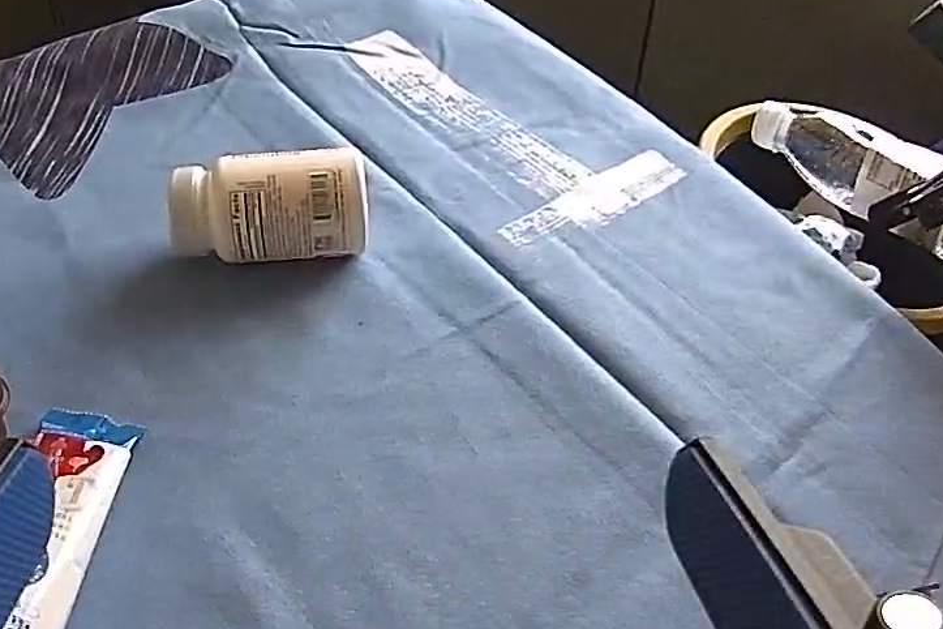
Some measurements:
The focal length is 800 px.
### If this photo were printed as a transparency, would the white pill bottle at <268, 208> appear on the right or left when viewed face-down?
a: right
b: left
a: right

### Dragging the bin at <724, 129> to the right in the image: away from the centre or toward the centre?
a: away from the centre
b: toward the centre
a: away from the centre

